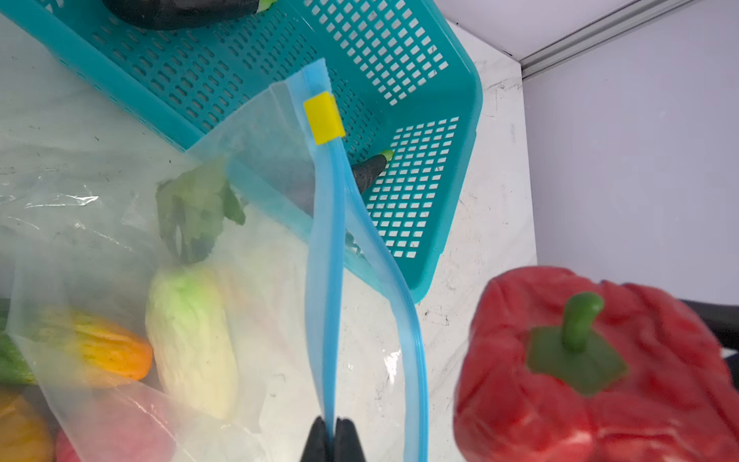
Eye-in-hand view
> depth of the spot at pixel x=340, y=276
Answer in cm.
10.5 centimeters
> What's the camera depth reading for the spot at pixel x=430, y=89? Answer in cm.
40.3 centimeters
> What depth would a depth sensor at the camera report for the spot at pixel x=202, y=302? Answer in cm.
21.9 centimeters
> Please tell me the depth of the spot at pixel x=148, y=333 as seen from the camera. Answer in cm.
21.1 centimeters
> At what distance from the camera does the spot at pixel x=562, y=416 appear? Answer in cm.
7.9 centimeters
